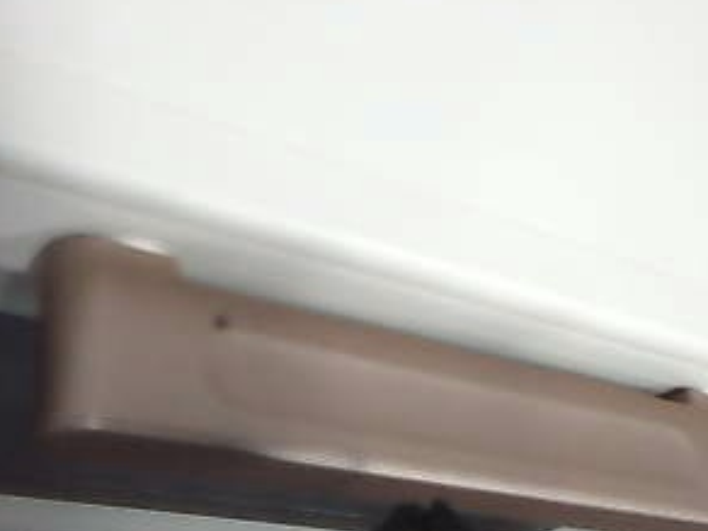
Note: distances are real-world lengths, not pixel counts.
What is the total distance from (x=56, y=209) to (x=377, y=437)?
0.05 m

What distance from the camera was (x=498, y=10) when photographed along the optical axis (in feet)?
0.65

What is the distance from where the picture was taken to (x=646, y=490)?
184 mm

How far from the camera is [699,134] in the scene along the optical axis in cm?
22.0

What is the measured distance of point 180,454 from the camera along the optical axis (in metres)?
0.14

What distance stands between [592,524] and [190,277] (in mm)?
82

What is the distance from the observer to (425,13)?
0.605 feet

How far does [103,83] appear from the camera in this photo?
0.14m

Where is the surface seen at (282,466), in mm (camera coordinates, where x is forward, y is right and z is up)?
(149, -10, -27)

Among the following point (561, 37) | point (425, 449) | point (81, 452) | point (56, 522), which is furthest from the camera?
point (56, 522)

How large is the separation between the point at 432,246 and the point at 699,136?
0.09 metres

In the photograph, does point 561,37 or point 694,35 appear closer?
point 561,37

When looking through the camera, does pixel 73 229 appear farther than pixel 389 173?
No

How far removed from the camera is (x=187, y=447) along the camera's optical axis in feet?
0.46

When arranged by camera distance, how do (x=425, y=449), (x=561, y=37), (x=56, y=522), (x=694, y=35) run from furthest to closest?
(x=56, y=522) → (x=694, y=35) → (x=561, y=37) → (x=425, y=449)

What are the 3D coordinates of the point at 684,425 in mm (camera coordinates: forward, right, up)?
(198, 61, -29)

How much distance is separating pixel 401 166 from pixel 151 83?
0.130ft

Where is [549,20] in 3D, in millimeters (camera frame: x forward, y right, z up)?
(206, 37, 46)

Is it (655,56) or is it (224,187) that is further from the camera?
(655,56)

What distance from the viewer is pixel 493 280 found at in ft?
0.54

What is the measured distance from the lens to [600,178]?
0.19m

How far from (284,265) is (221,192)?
0.01 metres

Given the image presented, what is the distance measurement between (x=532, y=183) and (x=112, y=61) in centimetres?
7.2
